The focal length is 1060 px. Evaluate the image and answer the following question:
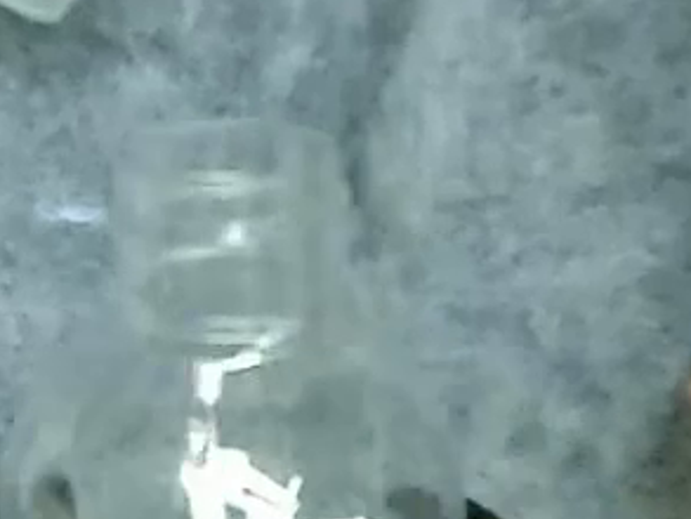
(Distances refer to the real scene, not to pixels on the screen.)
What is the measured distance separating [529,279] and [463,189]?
12 mm

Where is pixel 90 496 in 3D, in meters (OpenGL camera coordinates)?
(-0.024, -0.023, -0.098)

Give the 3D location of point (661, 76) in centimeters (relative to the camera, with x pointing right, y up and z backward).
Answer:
(2.9, 1.7, -10.6)

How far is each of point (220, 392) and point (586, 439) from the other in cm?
4.4

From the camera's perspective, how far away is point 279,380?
0.10 metres

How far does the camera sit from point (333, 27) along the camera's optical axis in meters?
0.10

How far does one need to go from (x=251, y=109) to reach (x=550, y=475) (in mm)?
53

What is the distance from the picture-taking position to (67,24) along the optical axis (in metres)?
0.10

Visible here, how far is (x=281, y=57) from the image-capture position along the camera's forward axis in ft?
0.33

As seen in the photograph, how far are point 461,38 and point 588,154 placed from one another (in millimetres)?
17

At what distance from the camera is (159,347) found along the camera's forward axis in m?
0.10

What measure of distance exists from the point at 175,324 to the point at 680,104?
0.05m

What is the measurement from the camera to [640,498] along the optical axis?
12.4cm

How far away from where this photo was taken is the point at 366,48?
4.02 inches

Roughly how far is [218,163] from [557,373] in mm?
43

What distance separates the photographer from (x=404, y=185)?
108 millimetres

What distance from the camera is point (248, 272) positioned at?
0.330ft

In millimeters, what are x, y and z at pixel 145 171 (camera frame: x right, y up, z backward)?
(-20, 9, -103)
